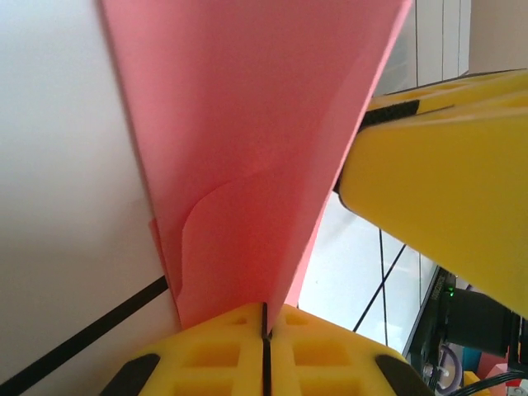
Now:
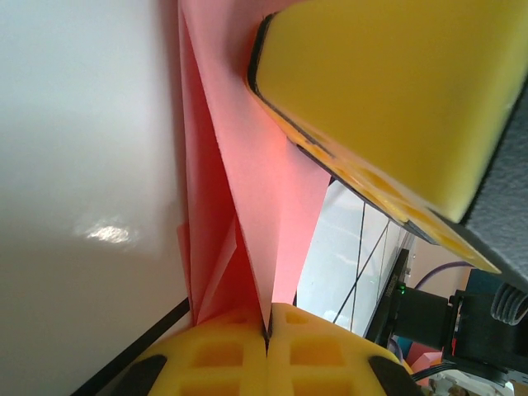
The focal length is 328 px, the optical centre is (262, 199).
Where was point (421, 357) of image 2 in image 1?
[494, 369]
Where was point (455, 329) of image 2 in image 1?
[519, 333]
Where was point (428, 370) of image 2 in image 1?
[489, 380]
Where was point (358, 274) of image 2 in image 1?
[384, 274]
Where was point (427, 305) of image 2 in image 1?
[481, 307]
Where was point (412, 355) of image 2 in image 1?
[482, 366]
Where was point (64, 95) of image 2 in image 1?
out of view
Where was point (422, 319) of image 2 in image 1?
[477, 323]
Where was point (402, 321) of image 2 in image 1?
[454, 326]
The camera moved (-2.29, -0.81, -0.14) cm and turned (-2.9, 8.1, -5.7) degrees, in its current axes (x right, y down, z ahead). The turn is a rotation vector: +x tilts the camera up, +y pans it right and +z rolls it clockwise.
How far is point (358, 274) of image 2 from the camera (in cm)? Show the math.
In image 1: (384, 274)
Lens distortion: small
With the camera's turn undone = (384, 274) rotated by (2.9, -8.1, 5.7) degrees = (326, 263)
Parallax in x = 326 − 358 = -32 px
Pixels from centre = 326 − 262 = 64 px
Depth = (focal length × move right − pixels from centre × move ahead) ÷ parallax = (328 × (-2.29) − 64 × (-0.14)) ÷ (-32) = (-751.12 − (-8.96)) ÷ (-32) = -742.16 ÷ (-32) = 23.2 cm
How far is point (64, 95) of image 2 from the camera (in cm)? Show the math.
In image 1: out of view, so can't triangulate
Depth by eye ≈ 4.4 cm
